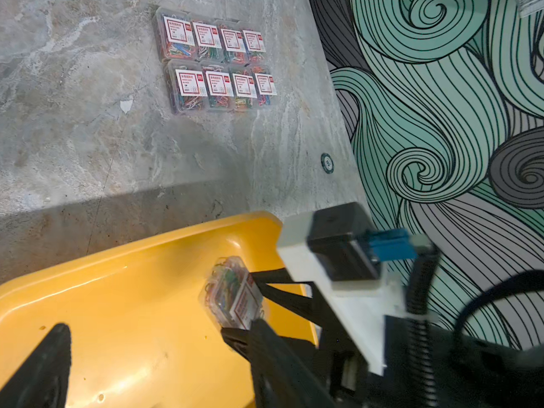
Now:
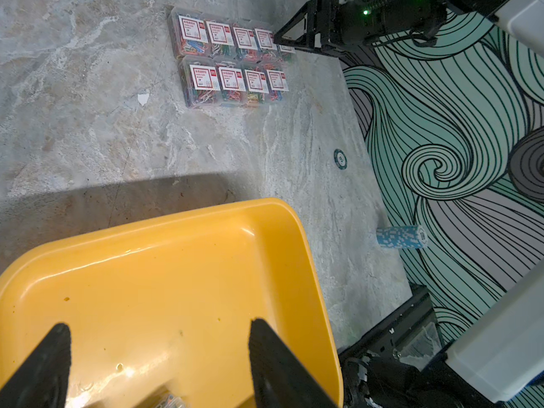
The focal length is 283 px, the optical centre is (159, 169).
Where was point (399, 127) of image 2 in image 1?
[384, 130]
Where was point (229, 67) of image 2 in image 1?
[216, 72]
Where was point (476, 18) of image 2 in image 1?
[460, 23]
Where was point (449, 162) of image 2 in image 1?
[432, 166]
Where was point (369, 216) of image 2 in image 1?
hidden
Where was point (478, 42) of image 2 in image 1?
[462, 47]
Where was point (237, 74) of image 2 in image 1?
[225, 79]
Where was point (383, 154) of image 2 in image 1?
[368, 157]
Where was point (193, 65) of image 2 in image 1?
[179, 69]
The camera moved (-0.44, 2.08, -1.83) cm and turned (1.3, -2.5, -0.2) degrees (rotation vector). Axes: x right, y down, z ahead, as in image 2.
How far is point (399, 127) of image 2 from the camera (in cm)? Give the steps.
Match in image 1: (384, 130)
Lens distortion: small
Corrected for the turn = (384, 130) rotated by (-1.3, 2.5, 0.2) degrees = (404, 136)
Shift in y = 136 - 127 = 9 px, too small to triangulate
Depth by eye ≈ 63.0 cm
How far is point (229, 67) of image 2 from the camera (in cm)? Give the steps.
Match in image 1: (216, 72)
Lens distortion: small, but non-square pixels can throw off triangulation
Depth by eye ≈ 42.9 cm
